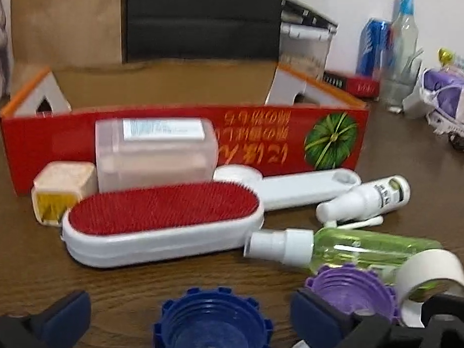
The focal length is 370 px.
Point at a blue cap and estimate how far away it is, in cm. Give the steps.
Pixel: (213, 340)
Opposite edges: (152, 339), (271, 339)
Apparent size = 271 - 152 = 119 px
Physical size ≈ 5.3 cm
Distance = focal length * physical size / apparent size = 370 * 5.3 / 119 = 16.5 cm
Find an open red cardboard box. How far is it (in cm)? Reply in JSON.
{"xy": [268, 138], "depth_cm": 31.0}
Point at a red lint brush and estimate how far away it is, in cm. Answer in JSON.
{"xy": [161, 221], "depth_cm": 22.1}
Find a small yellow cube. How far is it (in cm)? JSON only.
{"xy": [63, 193], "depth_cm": 24.2}
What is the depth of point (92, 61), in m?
0.57
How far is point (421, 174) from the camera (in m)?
0.36
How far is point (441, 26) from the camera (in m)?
0.69
